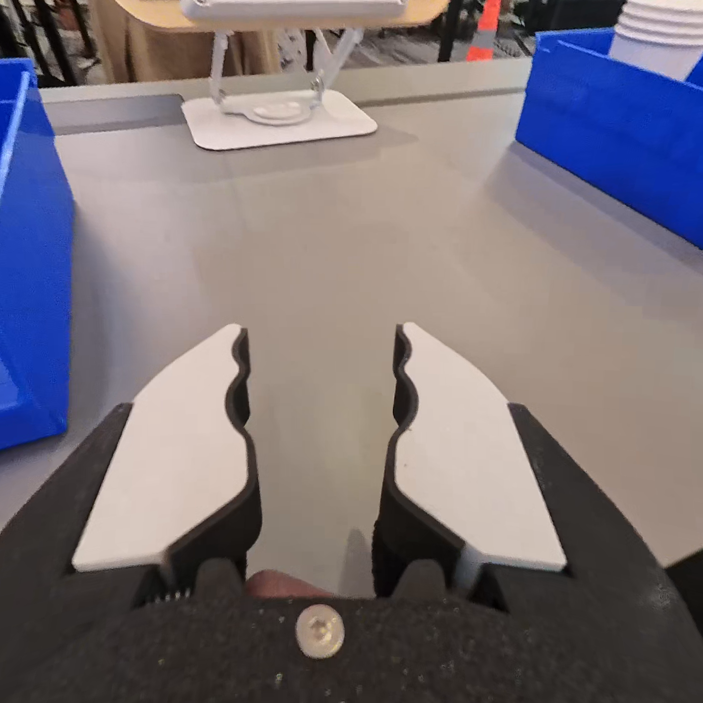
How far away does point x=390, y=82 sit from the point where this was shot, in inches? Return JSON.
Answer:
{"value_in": 25.2}
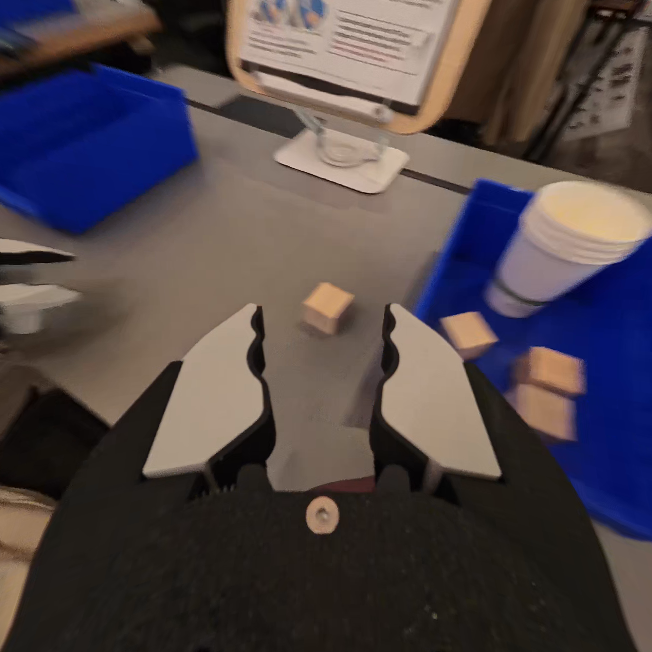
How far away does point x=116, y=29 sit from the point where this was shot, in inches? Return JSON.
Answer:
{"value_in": 26.2}
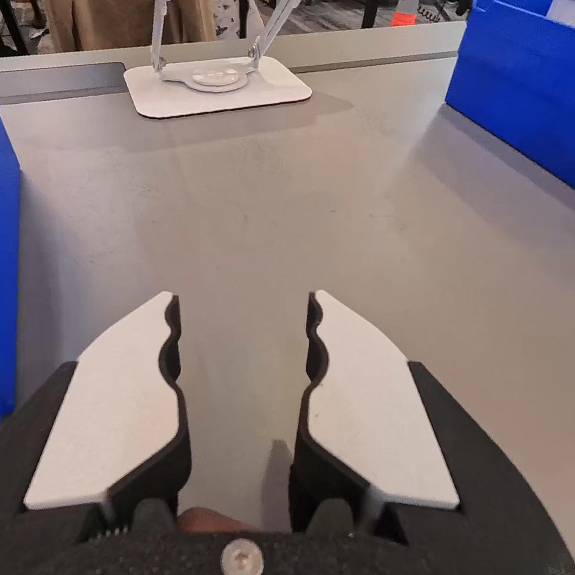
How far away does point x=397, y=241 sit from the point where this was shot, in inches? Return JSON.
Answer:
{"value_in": 11.6}
